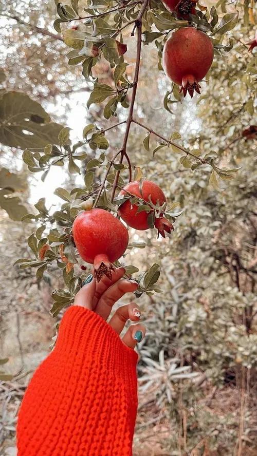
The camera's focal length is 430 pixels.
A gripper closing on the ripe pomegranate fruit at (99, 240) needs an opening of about 0.071 m.
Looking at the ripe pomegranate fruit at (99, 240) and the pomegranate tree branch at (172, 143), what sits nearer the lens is the ripe pomegranate fruit.
